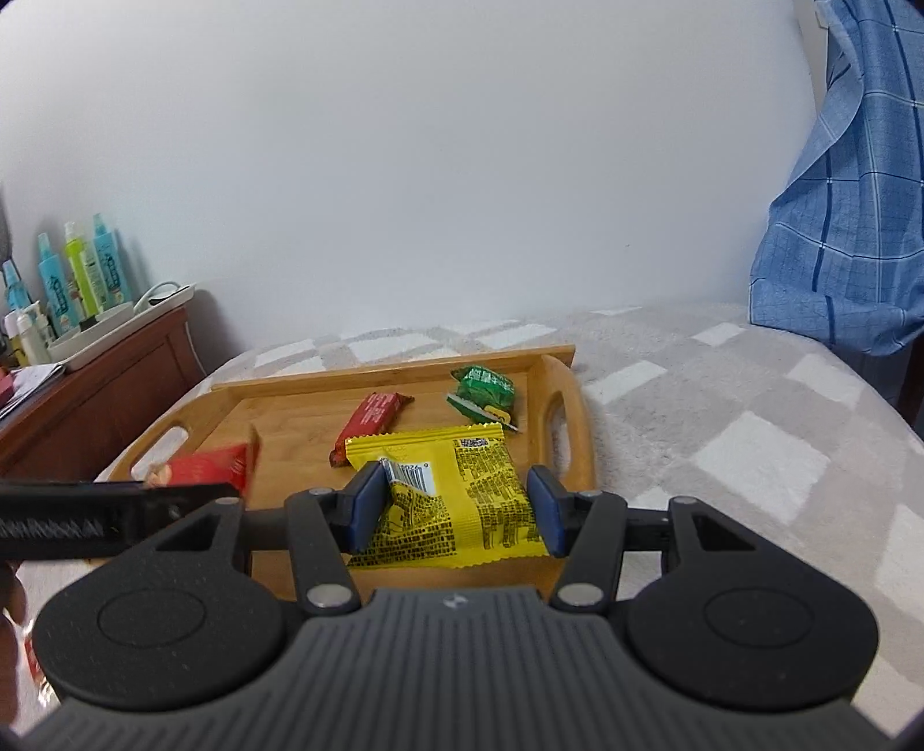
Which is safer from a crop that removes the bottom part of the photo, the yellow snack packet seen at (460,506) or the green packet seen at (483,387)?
the green packet
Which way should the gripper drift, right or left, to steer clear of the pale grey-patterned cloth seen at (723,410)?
left
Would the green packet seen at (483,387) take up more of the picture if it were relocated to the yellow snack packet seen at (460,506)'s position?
yes
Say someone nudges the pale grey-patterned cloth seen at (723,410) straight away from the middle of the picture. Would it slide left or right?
right
